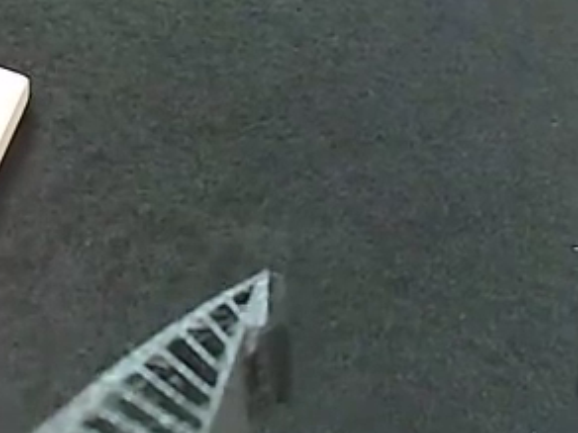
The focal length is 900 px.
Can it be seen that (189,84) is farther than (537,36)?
No

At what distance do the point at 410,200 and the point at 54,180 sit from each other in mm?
87

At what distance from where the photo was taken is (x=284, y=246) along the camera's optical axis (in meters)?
0.214

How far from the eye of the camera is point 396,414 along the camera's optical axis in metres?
0.201

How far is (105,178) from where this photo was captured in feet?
0.697

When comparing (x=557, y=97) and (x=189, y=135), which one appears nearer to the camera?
(x=189, y=135)

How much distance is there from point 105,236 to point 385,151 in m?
0.076

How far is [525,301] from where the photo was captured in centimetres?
22.4

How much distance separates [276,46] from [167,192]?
0.188 feet

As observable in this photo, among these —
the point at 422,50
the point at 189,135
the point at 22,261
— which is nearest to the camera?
the point at 22,261

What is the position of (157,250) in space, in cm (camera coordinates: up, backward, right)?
(-0.7, -20.6, -3.0)

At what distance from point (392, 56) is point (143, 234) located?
0.305 feet

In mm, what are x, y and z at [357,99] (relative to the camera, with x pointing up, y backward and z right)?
(32, -243, 19)

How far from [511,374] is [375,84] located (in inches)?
3.43

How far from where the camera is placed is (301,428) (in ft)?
0.638

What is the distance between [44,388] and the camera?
0.612ft

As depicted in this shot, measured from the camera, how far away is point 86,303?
0.197 metres

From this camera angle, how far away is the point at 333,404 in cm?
19.9

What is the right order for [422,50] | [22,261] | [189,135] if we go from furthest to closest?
[422,50] > [189,135] > [22,261]

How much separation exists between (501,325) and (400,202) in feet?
0.130

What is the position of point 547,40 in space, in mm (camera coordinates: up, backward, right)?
(55, -275, 81)

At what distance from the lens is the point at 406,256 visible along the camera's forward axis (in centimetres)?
22.2

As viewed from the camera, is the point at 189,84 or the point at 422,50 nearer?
the point at 189,84
